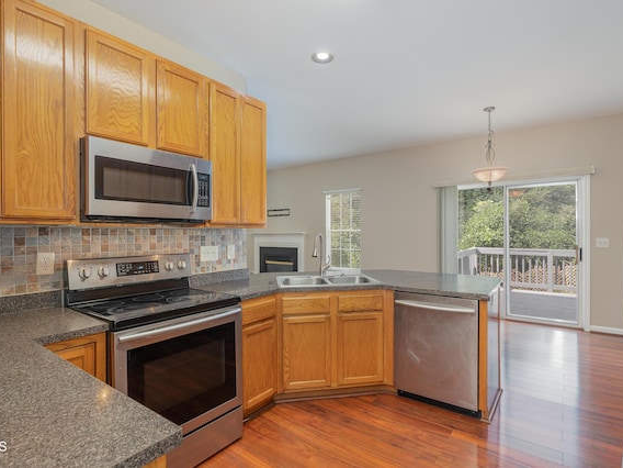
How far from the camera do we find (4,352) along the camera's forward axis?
1.21 m

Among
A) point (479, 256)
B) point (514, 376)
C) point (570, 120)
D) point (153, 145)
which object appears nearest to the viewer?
point (153, 145)

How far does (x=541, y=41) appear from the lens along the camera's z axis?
2428mm

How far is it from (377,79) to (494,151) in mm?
2498

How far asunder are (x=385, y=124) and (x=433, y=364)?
9.84 feet

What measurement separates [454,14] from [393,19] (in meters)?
0.38

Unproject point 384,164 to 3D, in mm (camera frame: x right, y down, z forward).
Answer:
(1223, -1162, 5771)

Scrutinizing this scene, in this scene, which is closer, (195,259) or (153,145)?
(153,145)

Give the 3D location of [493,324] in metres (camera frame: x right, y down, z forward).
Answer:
(1.27, 0.63, 2.39)

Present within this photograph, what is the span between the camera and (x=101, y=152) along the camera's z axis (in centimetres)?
180

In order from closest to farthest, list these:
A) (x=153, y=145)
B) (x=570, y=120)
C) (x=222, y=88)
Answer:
(x=153, y=145) → (x=222, y=88) → (x=570, y=120)

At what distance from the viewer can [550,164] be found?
4.30 metres

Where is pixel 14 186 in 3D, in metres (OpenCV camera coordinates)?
(-1.30, -0.21, 1.57)

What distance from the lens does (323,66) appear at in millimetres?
2866

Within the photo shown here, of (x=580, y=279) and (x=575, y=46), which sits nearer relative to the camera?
(x=575, y=46)

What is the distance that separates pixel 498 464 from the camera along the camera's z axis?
6.05 ft

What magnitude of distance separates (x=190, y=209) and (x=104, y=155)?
54 cm

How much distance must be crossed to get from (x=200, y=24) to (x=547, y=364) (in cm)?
402

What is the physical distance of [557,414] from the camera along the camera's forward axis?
7.62 feet

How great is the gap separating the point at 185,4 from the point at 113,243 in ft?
4.95

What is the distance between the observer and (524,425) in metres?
2.20

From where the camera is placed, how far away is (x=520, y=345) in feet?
12.2
